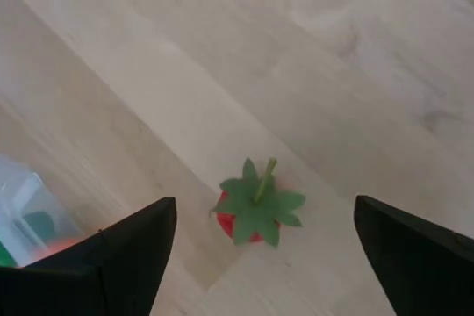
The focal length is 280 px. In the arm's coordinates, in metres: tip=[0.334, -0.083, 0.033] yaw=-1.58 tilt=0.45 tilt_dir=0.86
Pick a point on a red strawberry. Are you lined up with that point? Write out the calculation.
Red strawberry: pixel (254, 215)
Where the gripper would land: (284, 189)
Gap right in the picture ≈ -0.011 m
Gap up in the picture ≈ -0.010 m
Picture right, in the arm's axes = (cos(yaw), sin(yaw)) = (cos(-1.58), sin(-1.58)) = (-0.009, -1.000)
Picture up, in the arm's axes = (-sin(yaw), cos(yaw)) = (1.000, -0.009)
Move = gap right × picture right + gap up × picture up = -0.011 × (-0.009, -1.000) + (-0.010) × (1.000, -0.009) = (-0.010, 0.011) m
New position = tip + move = (0.334, -0.083) + (-0.010, 0.011) = (0.324, -0.072) m
Distance to move = √((-0.010)² + 0.011²) = 0.015 m
Lined up (within 0.02 m)? 0.015 < 0.02, so yes
